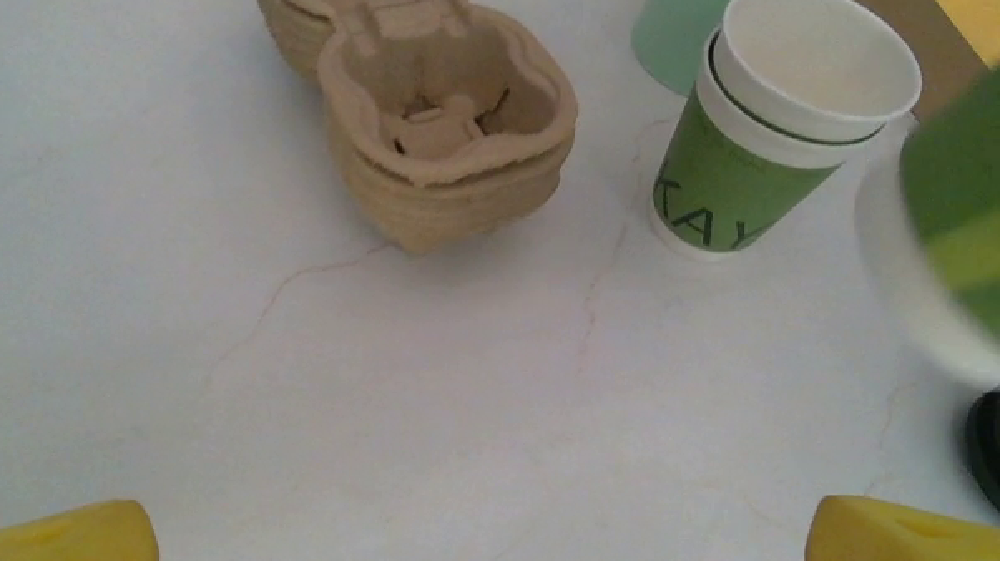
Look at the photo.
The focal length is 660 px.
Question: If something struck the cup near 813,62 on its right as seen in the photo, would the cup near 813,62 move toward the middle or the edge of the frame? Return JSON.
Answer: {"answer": "the middle"}

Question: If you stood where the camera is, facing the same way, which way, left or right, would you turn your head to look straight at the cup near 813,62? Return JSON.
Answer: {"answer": "right"}

